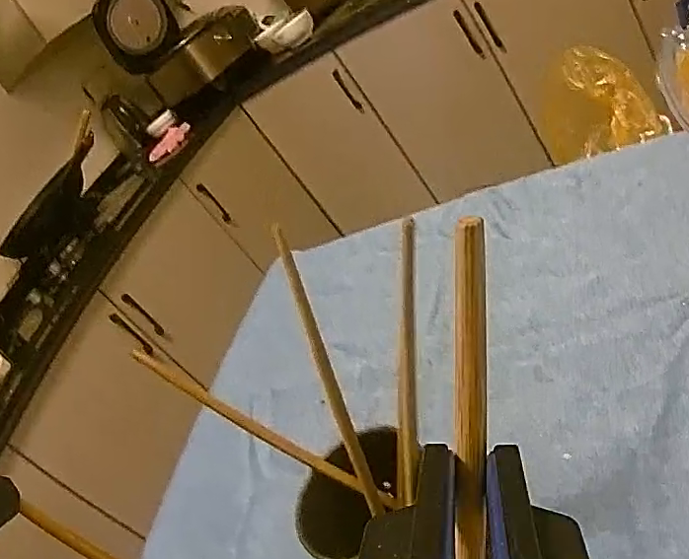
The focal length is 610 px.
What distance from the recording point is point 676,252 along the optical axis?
0.40 meters

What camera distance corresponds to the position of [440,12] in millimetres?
1349

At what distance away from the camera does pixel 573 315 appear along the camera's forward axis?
1.392ft

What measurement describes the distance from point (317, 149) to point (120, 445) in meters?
1.00

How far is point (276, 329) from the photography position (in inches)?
26.23

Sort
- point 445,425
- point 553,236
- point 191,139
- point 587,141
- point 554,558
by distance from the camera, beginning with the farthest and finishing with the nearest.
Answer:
point 191,139 > point 587,141 > point 553,236 > point 445,425 > point 554,558

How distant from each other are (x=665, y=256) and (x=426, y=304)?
0.21 metres

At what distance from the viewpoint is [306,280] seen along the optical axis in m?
0.71

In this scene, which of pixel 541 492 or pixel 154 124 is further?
pixel 154 124

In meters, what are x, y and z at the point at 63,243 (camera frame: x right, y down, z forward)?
(-0.724, -0.097, 1.437)

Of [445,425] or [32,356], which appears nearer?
[445,425]

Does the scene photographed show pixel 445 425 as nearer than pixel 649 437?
No

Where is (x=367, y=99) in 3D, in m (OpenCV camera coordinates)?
(0.051, -0.483, 1.583)

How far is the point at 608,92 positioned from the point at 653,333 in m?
0.43

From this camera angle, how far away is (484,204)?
0.60 metres

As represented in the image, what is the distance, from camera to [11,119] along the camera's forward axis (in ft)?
5.34

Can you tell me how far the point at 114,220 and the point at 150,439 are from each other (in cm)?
54.7

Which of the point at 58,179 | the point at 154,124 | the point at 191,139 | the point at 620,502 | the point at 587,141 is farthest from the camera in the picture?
the point at 154,124

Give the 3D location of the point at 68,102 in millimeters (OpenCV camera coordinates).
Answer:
(-937, -583, 1817)

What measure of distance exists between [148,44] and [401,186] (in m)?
0.93

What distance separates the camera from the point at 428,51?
143.3 cm

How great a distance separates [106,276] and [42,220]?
0.947ft

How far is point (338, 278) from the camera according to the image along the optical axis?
0.67 metres
